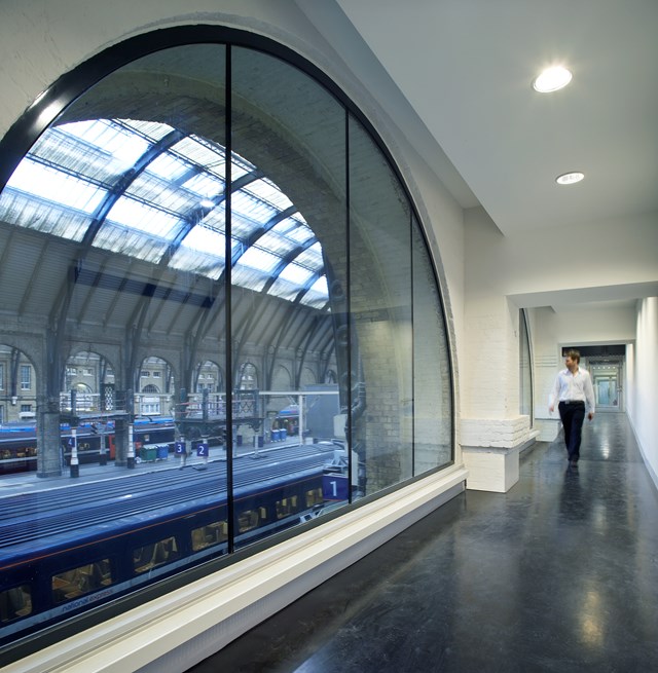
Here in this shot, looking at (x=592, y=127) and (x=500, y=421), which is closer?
(x=592, y=127)

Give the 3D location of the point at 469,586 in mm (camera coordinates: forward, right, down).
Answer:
(2963, 914, 1627)

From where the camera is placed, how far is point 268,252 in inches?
234

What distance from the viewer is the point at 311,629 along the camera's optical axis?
94.8 inches

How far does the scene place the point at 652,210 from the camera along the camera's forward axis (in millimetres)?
5094

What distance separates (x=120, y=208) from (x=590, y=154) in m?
4.74

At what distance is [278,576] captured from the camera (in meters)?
2.45

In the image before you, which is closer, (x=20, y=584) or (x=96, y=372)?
(x=20, y=584)

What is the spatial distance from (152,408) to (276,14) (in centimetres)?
489

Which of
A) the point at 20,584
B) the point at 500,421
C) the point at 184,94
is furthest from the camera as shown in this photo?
the point at 500,421

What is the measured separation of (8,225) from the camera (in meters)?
3.57

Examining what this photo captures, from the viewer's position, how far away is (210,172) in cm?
397

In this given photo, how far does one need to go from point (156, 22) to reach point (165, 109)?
1871 mm

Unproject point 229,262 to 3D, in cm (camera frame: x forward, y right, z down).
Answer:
(251, -55, -41)

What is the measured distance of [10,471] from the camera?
13.9 feet

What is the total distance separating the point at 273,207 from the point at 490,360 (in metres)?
3.36

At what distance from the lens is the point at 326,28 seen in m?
3.26

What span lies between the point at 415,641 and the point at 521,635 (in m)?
0.57

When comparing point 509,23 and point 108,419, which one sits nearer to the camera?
point 509,23

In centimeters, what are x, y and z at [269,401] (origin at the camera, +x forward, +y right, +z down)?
(798, -104, 114)

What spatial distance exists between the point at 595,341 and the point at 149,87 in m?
12.8

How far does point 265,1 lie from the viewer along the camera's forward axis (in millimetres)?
2766

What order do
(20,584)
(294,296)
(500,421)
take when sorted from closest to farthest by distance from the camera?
(20,584) → (500,421) → (294,296)
